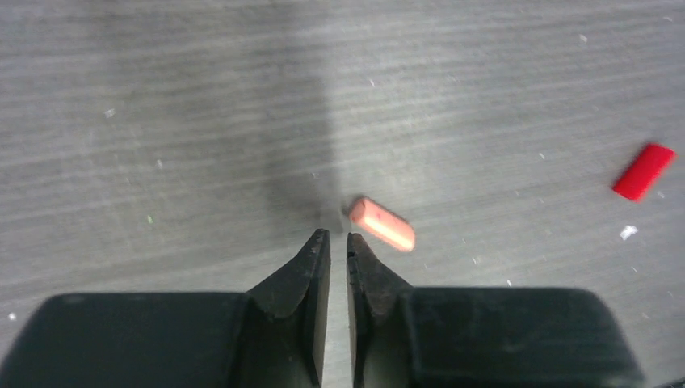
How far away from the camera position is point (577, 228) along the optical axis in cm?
19.8

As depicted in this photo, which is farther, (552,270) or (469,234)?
(552,270)

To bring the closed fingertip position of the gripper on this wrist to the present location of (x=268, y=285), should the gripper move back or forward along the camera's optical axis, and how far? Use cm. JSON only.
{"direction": "back", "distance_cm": 6.3}

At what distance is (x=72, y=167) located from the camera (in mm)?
120

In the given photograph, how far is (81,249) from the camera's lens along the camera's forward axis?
5.23 inches

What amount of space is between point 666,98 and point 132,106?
0.240m

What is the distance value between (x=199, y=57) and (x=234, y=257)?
81mm

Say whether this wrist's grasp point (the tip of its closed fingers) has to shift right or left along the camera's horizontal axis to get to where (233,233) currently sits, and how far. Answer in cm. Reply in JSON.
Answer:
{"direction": "left", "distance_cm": 4.3}

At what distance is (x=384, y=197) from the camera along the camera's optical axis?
0.157m

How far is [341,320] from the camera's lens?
18.3 centimetres

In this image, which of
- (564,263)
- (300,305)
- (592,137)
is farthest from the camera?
(564,263)

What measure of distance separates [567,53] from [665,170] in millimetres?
109

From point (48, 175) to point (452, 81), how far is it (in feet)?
0.503

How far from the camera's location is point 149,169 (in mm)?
127

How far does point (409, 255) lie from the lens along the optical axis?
0.175m

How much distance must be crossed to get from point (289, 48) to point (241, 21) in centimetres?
1.8

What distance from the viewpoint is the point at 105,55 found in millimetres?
109

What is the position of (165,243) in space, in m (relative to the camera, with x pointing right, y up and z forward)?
(-0.072, -0.019, 0.140)

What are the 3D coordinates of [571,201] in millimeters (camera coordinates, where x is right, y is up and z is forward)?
(124, -3, 188)

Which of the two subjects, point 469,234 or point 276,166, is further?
point 469,234

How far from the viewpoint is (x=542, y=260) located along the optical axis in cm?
20.2

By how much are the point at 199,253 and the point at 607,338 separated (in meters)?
0.143

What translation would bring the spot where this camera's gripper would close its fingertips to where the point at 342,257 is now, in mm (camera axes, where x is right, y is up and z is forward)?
(3, -11, 16)

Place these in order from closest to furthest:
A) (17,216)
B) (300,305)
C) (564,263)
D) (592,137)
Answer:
(300,305), (17,216), (592,137), (564,263)

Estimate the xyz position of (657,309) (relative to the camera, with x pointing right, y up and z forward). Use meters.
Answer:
(0.237, -0.085, 0.259)

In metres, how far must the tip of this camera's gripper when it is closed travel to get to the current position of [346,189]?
0.021

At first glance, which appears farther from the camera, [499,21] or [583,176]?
[583,176]
